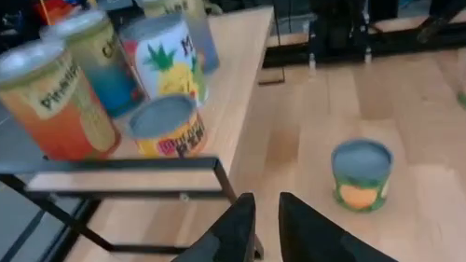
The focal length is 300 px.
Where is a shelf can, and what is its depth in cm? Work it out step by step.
Pixel: (52, 106)
Edges: (25, 129), (85, 77)
Span in pixels = sqrt((85 - 25)^2 + (129 - 77)^2) = 79 px
Actual span: about 6.5 cm
Distance from the camera = focal length * actual span / span in pixels = 300 * 6.5 / 79 = 24.7 cm
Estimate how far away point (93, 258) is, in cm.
38.4
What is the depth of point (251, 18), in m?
0.488
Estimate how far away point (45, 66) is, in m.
0.226
